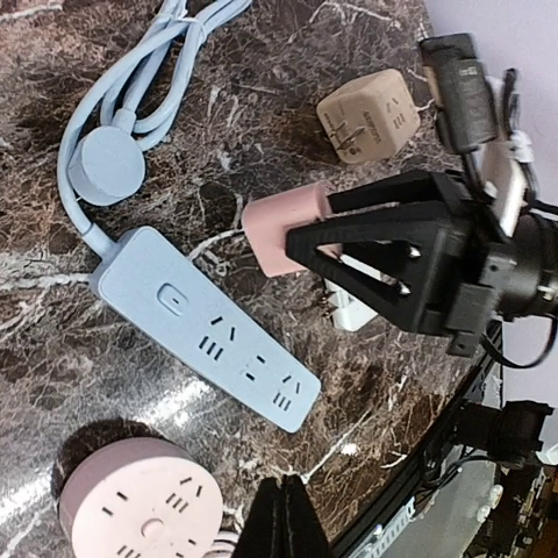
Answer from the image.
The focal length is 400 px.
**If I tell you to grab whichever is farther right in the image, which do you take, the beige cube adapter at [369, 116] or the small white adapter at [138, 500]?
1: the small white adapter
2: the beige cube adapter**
2

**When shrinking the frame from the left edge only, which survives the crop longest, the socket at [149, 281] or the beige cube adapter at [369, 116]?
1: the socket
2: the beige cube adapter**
2

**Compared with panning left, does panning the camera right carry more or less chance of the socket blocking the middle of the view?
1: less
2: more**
1

